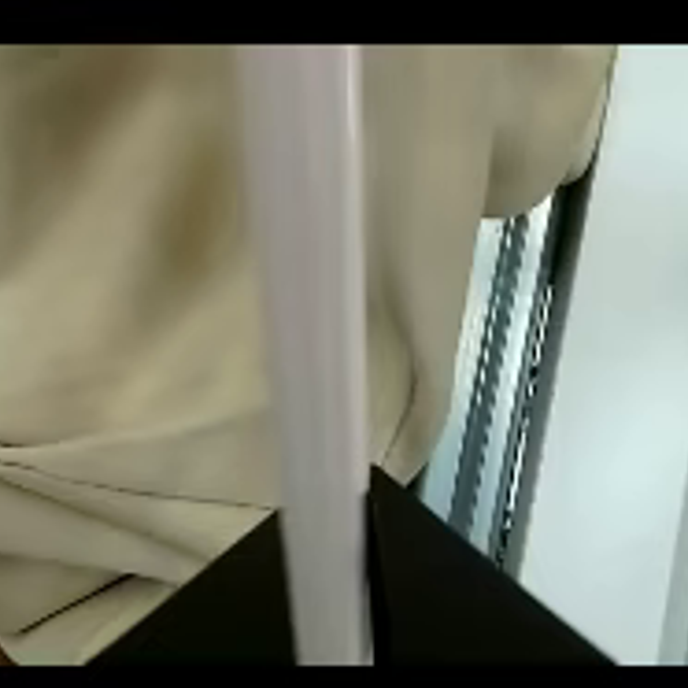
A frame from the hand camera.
Operator: Is the point at [667, 360] at a shallower depth than the point at [64, 349]? Answer in JSON.
Robot: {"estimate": false}
Operator: What's the depth to the point at [523, 345]? (Unit: cm) Answer in JSON.
Robot: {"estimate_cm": 33.2}
Operator: dist the point at [667, 360] to the point at [64, 349]? (Unit: cm) Answer in JSON.
Robot: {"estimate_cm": 22.3}
